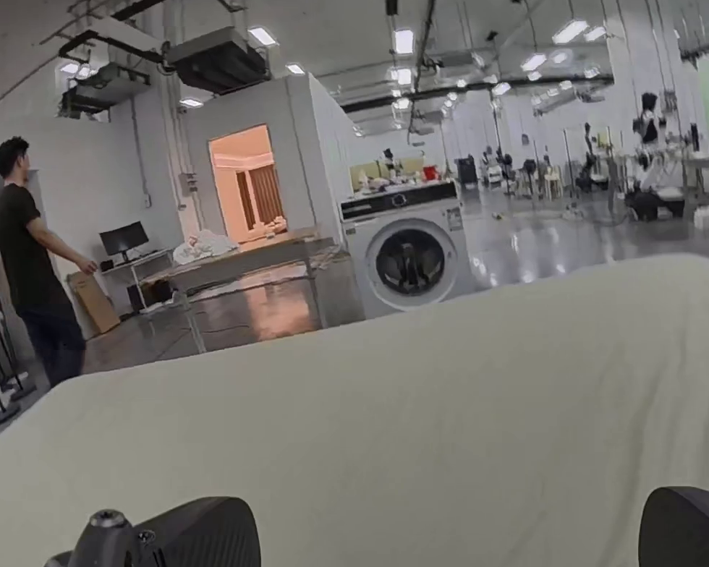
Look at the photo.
Q1. Need depth of pixel (577, 140) from the camera. Report lengths in m.
A1. 7.01

Q2. Would you say pixel (459, 74) or pixel (469, 491) is farther from the camera?
A2. pixel (459, 74)

Q3. depth of pixel (286, 43)
Report lengths in m.
A3. 8.19

